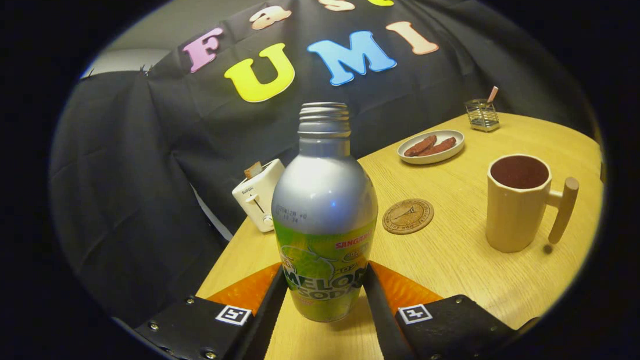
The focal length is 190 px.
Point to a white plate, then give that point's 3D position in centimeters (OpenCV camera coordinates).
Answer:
(431, 146), at (31.2, -11.2, 46.5)

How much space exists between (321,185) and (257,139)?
731 mm

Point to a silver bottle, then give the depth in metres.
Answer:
[324, 206], 0.084 metres

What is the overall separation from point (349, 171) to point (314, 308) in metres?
0.118

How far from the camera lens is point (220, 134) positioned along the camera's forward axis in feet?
2.389

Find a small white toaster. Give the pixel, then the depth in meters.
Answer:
(257,194), 0.447 meters

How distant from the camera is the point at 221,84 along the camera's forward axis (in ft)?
2.163

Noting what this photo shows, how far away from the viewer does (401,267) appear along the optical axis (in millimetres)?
221

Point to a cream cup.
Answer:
(515, 206)

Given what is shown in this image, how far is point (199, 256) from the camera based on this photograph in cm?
67.0

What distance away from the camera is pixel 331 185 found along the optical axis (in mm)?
87

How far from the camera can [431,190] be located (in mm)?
337

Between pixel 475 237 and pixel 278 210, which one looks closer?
pixel 278 210

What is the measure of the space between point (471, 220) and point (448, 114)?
28.87 inches

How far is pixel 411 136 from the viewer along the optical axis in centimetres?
72.4

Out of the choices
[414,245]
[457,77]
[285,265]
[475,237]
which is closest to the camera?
[285,265]

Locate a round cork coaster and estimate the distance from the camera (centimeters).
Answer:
[408,216], 30.3 centimeters

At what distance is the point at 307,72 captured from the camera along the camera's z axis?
65.7 cm

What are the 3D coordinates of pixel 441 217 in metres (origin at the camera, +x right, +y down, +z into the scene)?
(0.198, 0.068, 0.260)

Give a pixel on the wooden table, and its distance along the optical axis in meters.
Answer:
[461,264], 0.166 meters

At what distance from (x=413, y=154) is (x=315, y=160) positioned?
18.54 inches

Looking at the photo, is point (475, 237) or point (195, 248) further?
point (195, 248)

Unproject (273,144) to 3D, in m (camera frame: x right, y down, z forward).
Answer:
(-0.189, -0.167, 0.750)
